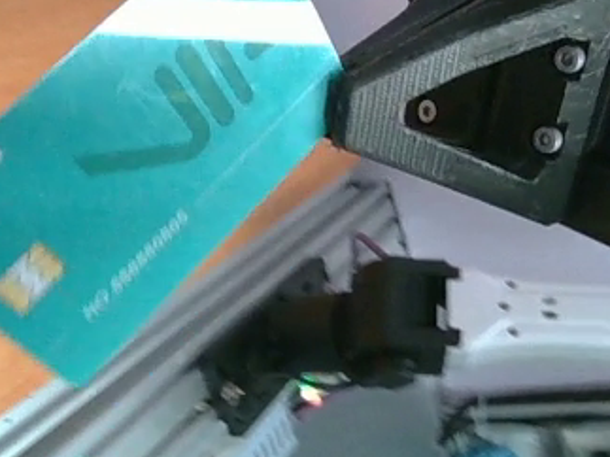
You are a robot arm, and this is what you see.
Prompt: How long is a straight line from the fingertips to the teal card? Measure in cm.
Response: 5.5

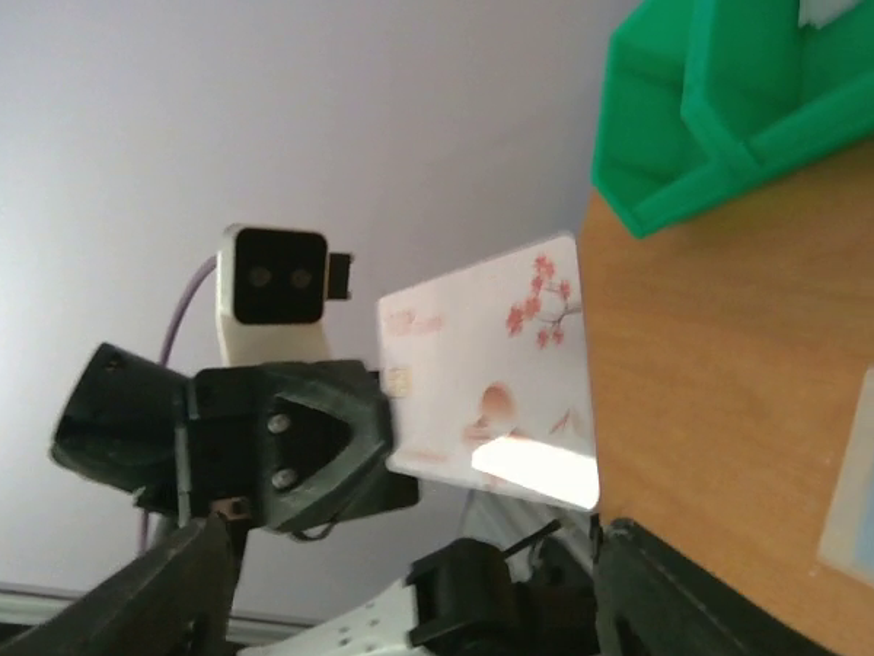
Prompt: How long is a straight line from the fingertips to the card at [493, 372]? Measure in cm.
Response: 5.0

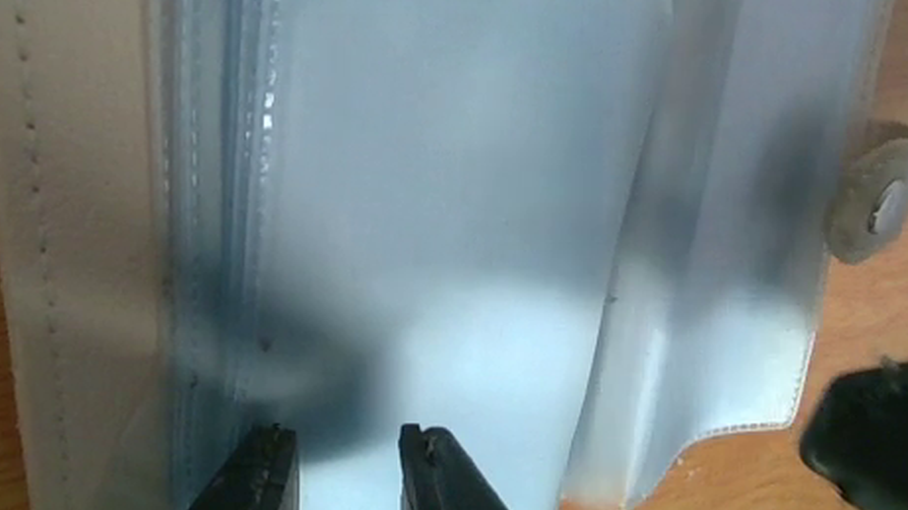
Prompt: How long is a straight line from the fingertips to the card holder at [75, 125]? Measure in cm.
Response: 5.4

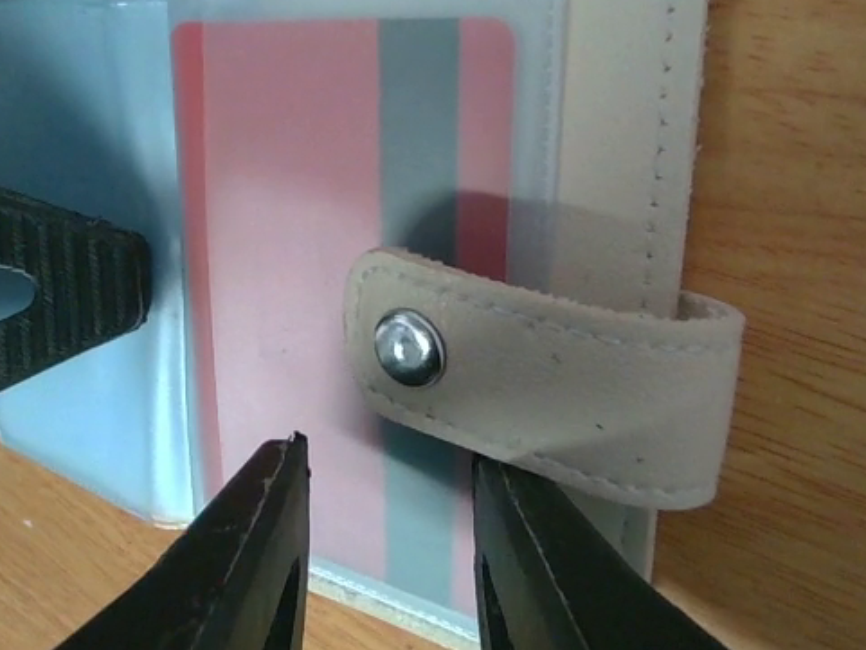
Prompt: How long is a straight line from the fingertips to the red card at [283, 269]? Measure in cm.
Response: 3.3

